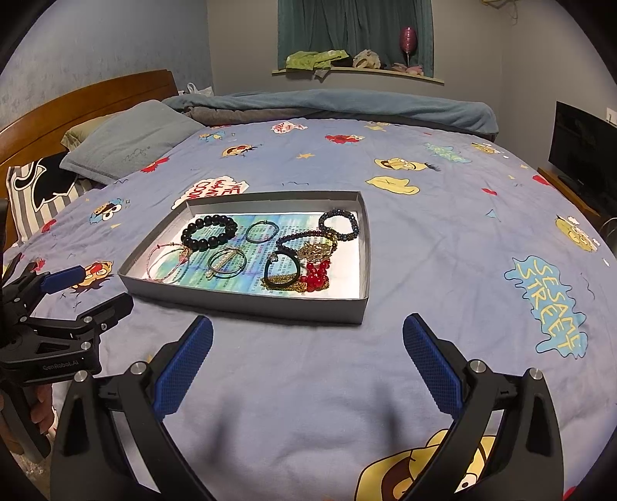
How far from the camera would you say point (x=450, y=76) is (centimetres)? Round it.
Estimated at 143 centimetres.
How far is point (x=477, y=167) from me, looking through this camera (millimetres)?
Roughly 495 millimetres.
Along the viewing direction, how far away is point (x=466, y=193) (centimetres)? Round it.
Roughly 38 centimetres from the viewpoint.
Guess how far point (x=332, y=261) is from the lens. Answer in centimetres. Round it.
The camera is 26 centimetres from point (x=332, y=261).
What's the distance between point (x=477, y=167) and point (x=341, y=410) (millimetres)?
Roughly 669 millimetres.
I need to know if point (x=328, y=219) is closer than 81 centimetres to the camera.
Yes.
